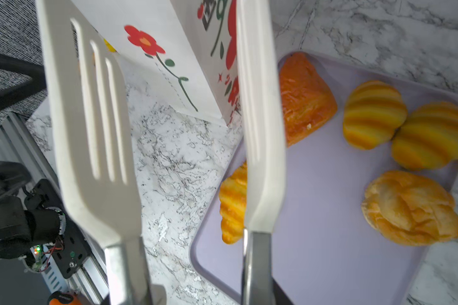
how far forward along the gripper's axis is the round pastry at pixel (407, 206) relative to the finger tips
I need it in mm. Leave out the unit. 134
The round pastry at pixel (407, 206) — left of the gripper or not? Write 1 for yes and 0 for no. 0
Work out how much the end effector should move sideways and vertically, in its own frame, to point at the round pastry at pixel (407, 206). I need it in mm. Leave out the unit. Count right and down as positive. 248, 73
